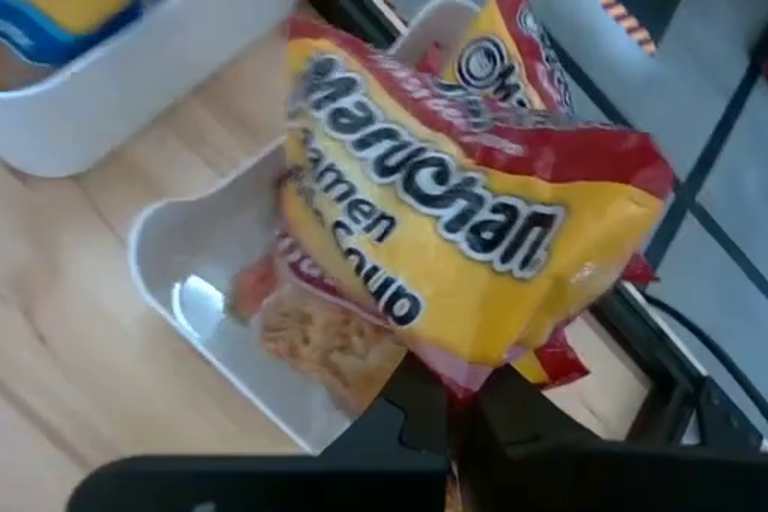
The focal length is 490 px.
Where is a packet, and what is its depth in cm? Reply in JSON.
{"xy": [472, 205], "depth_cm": 8.7}
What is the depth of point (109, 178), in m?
0.23
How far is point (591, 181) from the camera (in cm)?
8.2
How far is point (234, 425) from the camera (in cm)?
21.9
